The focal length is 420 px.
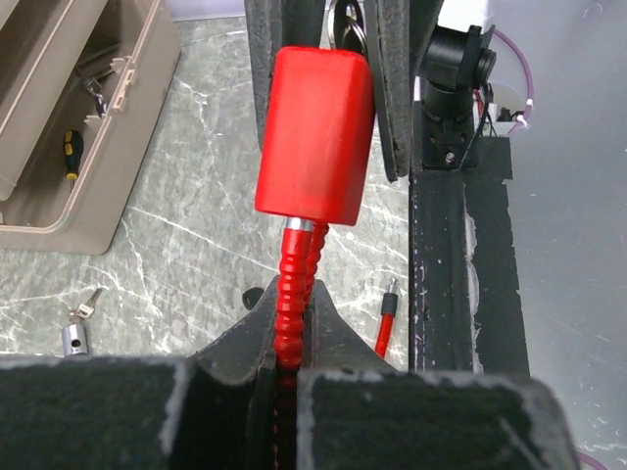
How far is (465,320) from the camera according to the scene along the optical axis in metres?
0.465

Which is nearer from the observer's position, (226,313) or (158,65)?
(226,313)

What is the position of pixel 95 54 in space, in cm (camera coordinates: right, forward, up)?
(-36.7, 71.4, 30.5)

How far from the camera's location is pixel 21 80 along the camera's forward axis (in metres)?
0.502

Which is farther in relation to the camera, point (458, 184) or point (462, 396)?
point (458, 184)

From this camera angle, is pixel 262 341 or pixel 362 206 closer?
pixel 262 341

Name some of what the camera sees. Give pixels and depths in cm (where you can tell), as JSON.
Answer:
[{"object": "key", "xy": [74, 334], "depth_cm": 51.4}, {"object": "red cable lock", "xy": [314, 132]}]

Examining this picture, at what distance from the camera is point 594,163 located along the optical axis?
1.712 ft

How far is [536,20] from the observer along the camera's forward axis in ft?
2.093

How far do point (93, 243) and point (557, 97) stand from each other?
65.1 cm

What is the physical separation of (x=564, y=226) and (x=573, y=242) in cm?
2.1

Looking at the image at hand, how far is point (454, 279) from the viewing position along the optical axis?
0.487 meters

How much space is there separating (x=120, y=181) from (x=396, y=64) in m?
0.575

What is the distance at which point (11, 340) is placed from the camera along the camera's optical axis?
1.793 ft

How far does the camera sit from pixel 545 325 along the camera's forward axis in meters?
0.449

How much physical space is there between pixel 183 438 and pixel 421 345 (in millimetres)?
459

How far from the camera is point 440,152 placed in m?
0.551

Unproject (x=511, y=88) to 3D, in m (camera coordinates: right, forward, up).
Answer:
(0.279, 0.588, 0.206)
